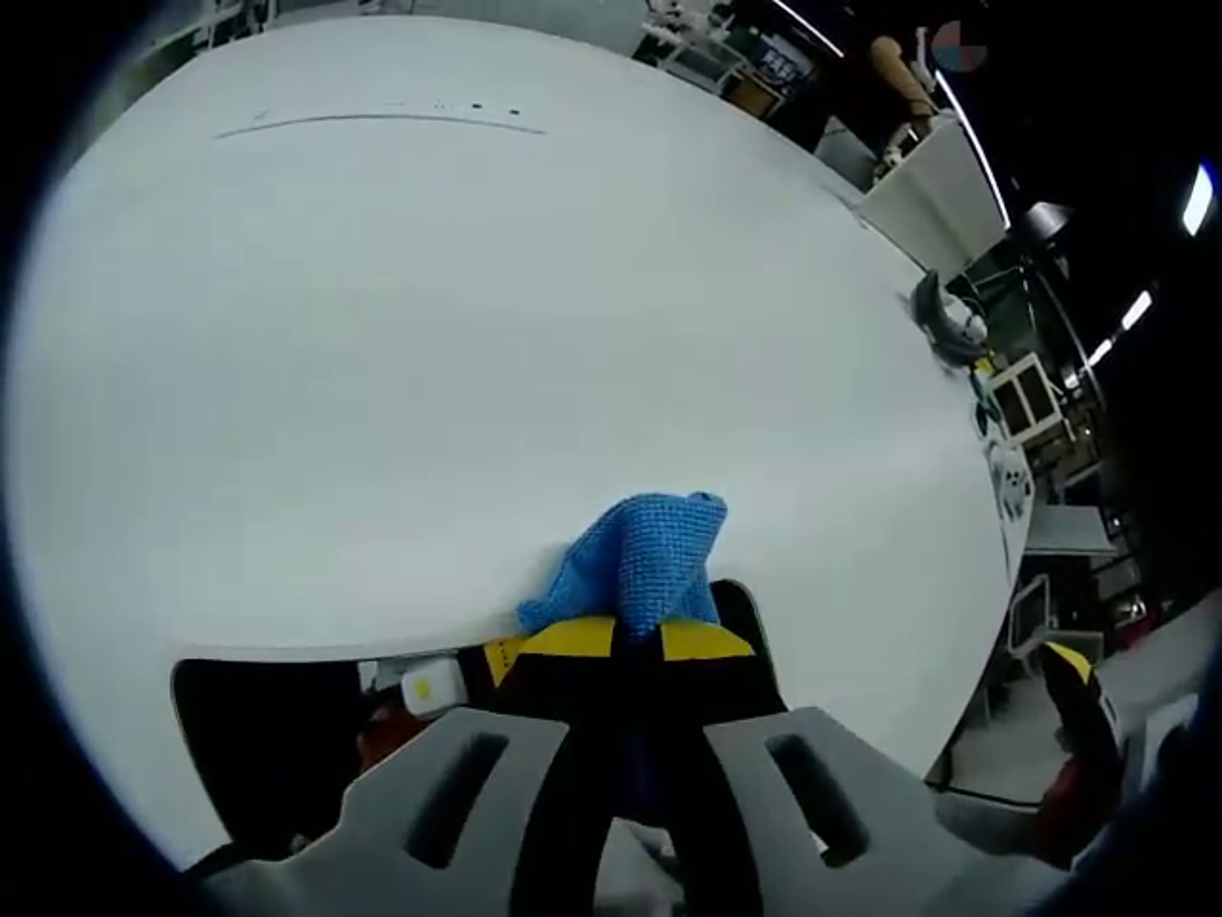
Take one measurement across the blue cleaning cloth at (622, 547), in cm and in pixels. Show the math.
Physical size ≈ 3.7 cm
Edge pixels: (619, 617), (625, 499)
Apparent size = √((625 − 619)² + (617 − 499)²) = 118 px
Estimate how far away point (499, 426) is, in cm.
14.7
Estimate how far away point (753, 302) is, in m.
0.268
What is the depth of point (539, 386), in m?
0.161
